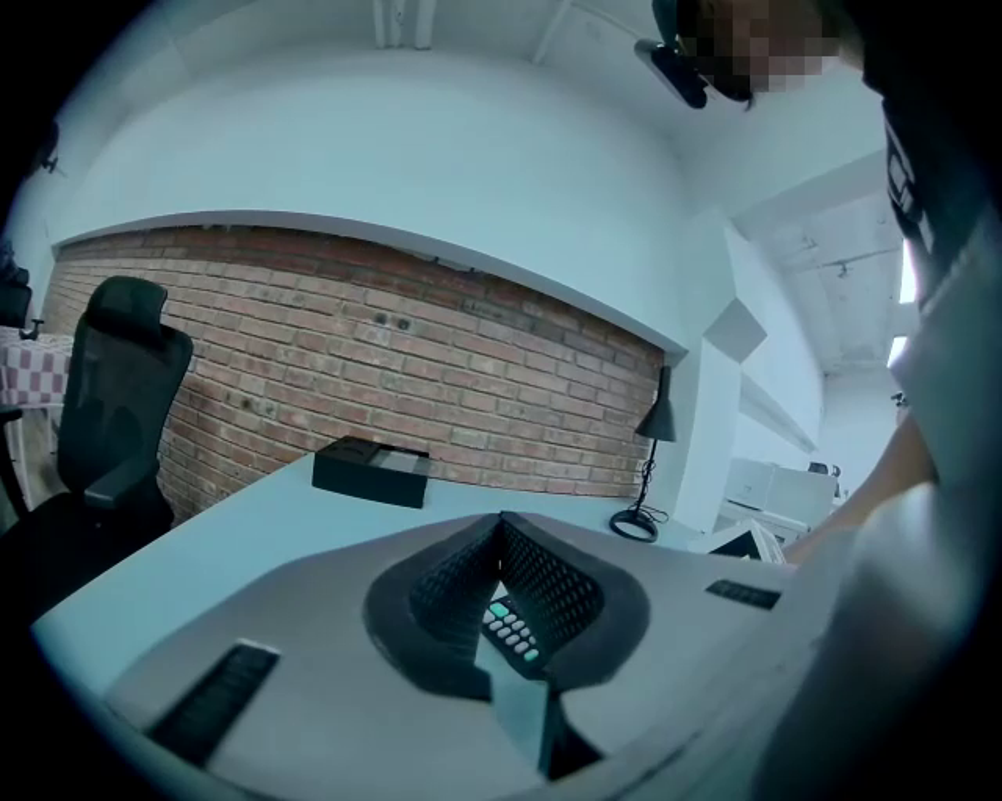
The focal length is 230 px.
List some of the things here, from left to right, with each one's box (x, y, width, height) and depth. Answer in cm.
- black box: [312, 436, 117, 72]; 43.0 cm
- black desk lamp: [609, 366, 67, 177]; 56.0 cm

